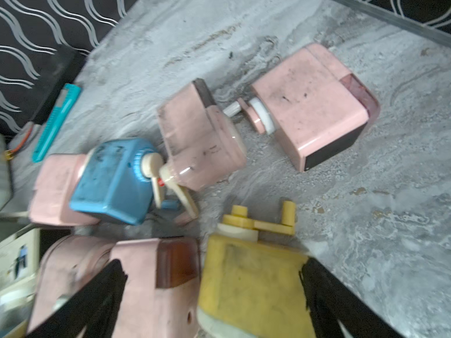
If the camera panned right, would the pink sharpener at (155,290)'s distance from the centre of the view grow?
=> yes
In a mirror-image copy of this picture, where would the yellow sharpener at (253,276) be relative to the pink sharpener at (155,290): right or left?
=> left
